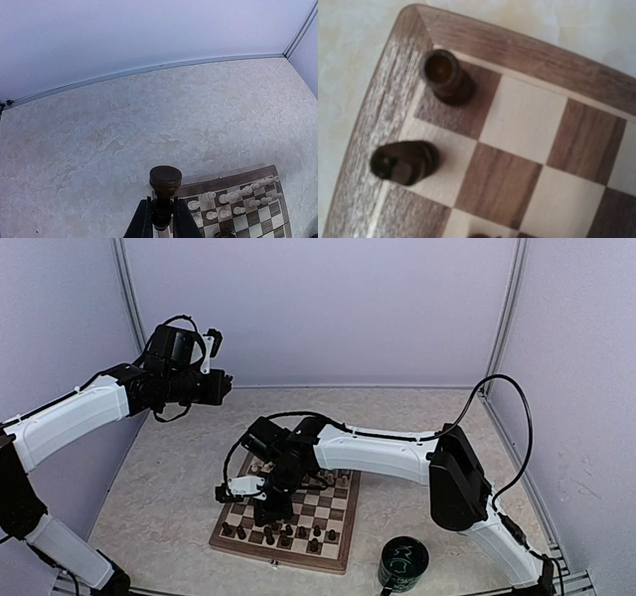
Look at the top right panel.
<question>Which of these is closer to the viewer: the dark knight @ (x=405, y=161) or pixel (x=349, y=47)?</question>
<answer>The dark knight @ (x=405, y=161)</answer>
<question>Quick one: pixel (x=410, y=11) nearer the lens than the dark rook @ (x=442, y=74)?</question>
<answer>No</answer>
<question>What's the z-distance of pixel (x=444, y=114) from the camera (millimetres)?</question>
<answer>Approximately 108 millimetres</answer>
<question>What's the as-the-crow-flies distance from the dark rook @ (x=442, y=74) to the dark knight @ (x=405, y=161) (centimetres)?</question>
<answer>Approximately 3.2 centimetres</answer>
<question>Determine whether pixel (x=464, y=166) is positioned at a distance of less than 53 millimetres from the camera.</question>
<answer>No</answer>
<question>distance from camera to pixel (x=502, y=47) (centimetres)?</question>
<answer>Approximately 10.9 centimetres</answer>
